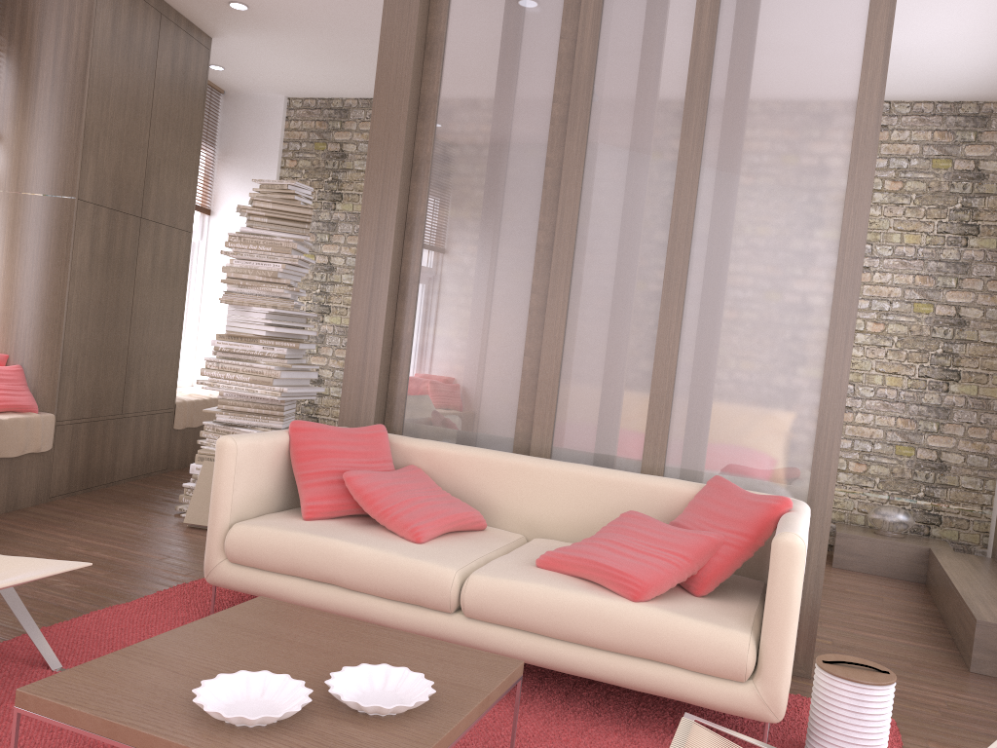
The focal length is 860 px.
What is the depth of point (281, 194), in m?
5.302
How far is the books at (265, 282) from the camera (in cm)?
531.9
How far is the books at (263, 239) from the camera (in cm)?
531.1
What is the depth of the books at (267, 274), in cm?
533.2
